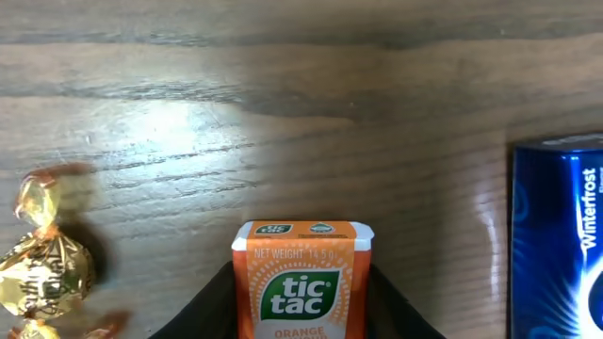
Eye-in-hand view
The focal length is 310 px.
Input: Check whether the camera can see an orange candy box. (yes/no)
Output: yes
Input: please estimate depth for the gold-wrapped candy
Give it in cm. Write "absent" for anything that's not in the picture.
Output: 8.4 centimeters
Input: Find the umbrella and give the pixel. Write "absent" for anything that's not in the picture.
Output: absent
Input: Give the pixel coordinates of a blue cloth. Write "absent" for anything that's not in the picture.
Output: absent
